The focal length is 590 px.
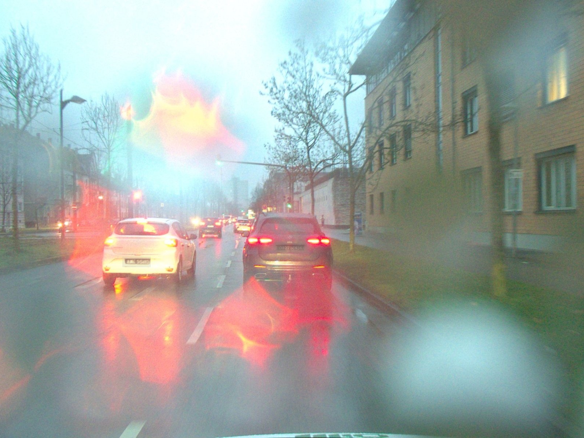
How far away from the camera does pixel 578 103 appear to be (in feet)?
59.7

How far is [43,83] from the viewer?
2126 centimetres

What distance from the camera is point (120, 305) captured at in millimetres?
12791

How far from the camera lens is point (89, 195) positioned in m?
68.4

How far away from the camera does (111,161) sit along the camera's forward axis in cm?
3491

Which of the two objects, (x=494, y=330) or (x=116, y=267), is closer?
(x=494, y=330)

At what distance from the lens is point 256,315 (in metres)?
11.3

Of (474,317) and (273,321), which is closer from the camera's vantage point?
(474,317)

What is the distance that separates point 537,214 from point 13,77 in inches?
747

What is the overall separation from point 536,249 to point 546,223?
3.89ft

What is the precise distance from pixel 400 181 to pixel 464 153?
1208cm

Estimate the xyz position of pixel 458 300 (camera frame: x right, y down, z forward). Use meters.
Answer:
(2.69, 1.26, 9.44)

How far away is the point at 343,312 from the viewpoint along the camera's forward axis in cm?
1126

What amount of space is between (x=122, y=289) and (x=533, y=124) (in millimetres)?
15745

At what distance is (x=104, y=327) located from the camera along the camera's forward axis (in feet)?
41.5

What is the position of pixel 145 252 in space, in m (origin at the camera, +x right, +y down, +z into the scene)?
(-3.14, 0.68, 12.77)

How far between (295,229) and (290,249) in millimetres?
365

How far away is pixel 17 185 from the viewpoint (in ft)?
69.0

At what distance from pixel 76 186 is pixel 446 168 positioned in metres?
49.9

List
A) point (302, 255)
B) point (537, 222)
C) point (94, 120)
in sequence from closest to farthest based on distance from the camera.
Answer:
point (302, 255), point (537, 222), point (94, 120)

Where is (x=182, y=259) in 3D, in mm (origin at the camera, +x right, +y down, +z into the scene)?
(-2396, 850, 13012)

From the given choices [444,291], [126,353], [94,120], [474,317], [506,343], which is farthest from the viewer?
[94,120]
